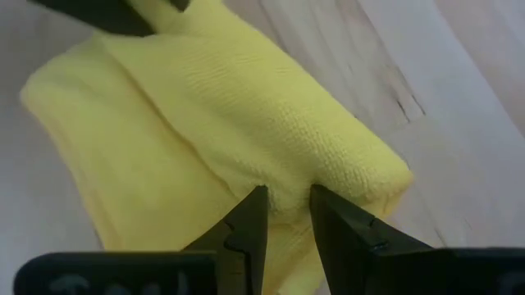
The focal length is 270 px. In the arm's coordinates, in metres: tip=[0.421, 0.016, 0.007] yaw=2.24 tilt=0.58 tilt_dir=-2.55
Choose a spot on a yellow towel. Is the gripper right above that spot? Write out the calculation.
Yellow towel: at (286, 201)
Where the gripper would land: (289, 194)
Error right in the image ≈ -0.001 m
Error up in the image ≈ -0.003 m
Image right, in the arm's axes = (cos(yaw), sin(yaw)) = (cos(2.24), sin(2.24)) = (-0.620, 0.784)
Image up, in the arm's axes = (-sin(yaw), cos(yaw)) = (-0.784, -0.620)
Move = error right × image right + error up × image up = -0.001 × (-0.620, 0.784) + (-0.003) × (-0.784, -0.620) = (0.003, 0.001) m
Target = tip + move = (0.421, 0.016) + (0.003, 0.001) = (0.424, 0.017) m
Length of the move = √(0.003² + 0.001²) = 0.003 m
Lined up (within 0.02 m)? 0.003 < 0.02, so yes
